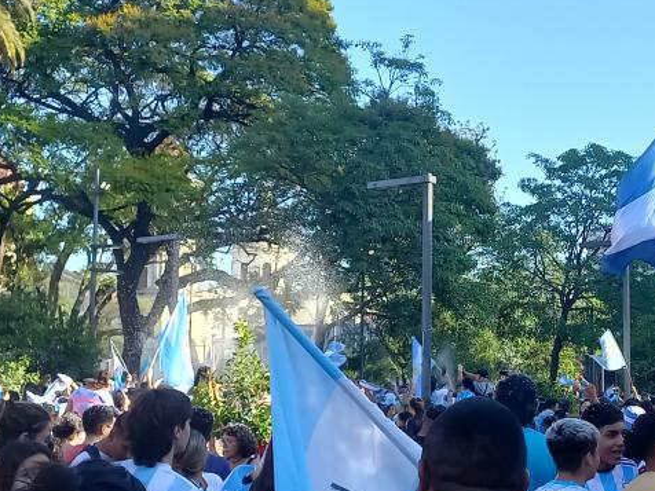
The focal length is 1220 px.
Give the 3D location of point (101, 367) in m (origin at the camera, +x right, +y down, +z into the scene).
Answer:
(-5.99, 3.30, 34.02)

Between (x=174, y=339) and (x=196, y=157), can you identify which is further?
(x=196, y=157)

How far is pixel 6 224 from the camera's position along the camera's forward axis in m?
41.6

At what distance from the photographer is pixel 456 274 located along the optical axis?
31597 millimetres

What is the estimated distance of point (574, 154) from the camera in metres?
45.4

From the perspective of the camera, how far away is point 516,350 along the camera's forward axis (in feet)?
139

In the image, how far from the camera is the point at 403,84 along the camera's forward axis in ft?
107

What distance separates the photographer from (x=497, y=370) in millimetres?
35431

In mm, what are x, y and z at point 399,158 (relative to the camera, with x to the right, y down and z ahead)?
(1830, -2183, 30891)

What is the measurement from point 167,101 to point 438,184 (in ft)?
39.4

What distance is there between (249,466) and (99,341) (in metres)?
29.9

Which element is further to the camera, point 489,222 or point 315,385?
point 489,222

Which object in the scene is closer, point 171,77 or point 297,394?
point 297,394

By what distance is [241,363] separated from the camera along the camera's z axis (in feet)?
60.2

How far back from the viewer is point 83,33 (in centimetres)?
3837

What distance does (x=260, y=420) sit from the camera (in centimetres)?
1663

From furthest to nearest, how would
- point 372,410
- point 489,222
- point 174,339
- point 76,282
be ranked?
point 76,282 → point 489,222 → point 174,339 → point 372,410

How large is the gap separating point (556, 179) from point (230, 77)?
13.5 metres

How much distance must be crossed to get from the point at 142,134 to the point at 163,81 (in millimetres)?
2044

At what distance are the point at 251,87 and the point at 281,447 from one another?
35496mm

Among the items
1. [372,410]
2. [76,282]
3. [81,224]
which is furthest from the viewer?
[76,282]

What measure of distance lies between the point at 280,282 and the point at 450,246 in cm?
544

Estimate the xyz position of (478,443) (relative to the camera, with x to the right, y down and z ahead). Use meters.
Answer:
(0.33, 0.44, 2.70)
